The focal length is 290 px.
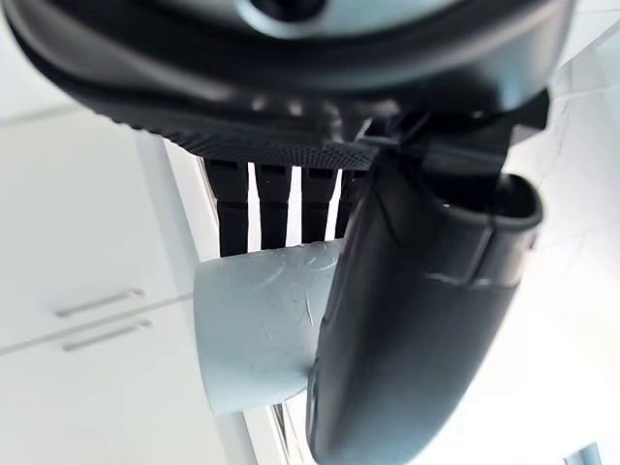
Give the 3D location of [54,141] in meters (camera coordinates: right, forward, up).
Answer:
(-0.534, 0.582, 0.202)

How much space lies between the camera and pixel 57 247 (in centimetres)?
55.6

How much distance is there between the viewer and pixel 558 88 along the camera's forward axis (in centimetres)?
95.3

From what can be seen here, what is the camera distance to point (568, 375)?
0.965 m

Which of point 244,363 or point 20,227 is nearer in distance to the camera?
point 244,363

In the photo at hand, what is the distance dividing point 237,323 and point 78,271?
632 millimetres

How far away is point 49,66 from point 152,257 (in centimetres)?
61.1

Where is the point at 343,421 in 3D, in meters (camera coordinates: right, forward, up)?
(0.005, 0.069, -0.042)

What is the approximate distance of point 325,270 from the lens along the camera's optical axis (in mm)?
109

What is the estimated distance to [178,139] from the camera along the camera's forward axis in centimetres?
6.9

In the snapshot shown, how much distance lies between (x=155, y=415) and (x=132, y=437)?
0.052 meters

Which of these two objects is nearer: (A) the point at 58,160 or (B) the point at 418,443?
(B) the point at 418,443

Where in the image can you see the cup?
(257,328)

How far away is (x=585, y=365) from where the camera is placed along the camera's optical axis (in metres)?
0.972

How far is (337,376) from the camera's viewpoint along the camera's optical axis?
66 millimetres

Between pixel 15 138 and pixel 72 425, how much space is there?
21.82 inches

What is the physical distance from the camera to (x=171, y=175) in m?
0.575

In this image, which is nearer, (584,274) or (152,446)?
(152,446)
